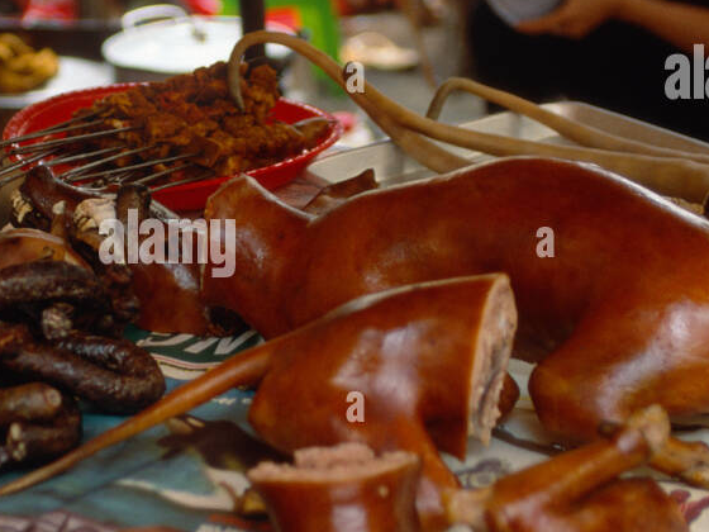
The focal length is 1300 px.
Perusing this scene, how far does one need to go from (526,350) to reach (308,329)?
0.30m

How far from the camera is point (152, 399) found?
4.61ft

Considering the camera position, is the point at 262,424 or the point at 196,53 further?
the point at 196,53

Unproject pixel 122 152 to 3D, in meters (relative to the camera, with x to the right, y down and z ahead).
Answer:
(-0.34, -0.17, 1.89)

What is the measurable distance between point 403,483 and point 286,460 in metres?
0.23

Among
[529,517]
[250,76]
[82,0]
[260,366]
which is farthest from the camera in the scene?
[82,0]

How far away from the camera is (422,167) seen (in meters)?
2.19

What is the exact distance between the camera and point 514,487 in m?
1.13

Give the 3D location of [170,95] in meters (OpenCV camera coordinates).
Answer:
(-0.28, -0.26, 2.01)

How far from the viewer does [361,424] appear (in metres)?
1.21

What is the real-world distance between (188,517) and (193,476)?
0.07m

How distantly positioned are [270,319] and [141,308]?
0.64ft

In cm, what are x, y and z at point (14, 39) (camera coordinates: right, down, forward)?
(-97, -65, 366)

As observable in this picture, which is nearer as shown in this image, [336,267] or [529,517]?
[529,517]

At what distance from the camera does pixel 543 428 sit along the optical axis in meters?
1.39

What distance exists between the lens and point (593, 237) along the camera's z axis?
1364 millimetres

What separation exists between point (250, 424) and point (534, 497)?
0.35 metres

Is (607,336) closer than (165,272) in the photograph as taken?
Yes

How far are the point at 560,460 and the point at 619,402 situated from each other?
0.17 metres

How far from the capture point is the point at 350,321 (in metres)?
1.25

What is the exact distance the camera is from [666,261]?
134 centimetres

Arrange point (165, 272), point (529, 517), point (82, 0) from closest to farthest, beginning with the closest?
point (529, 517) → point (165, 272) → point (82, 0)

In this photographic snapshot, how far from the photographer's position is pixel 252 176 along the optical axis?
1.80 m
